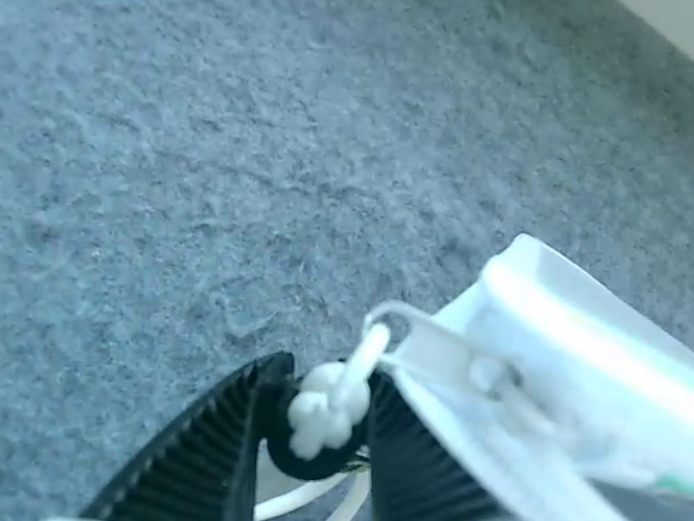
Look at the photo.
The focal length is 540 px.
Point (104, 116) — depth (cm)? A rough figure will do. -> About 23 centimeters from the camera.
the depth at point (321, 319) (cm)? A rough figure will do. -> Roughly 22 centimeters.
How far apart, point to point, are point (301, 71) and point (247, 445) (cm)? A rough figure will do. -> Just about 22 centimeters.
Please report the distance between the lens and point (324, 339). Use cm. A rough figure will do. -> Maybe 21 centimeters.
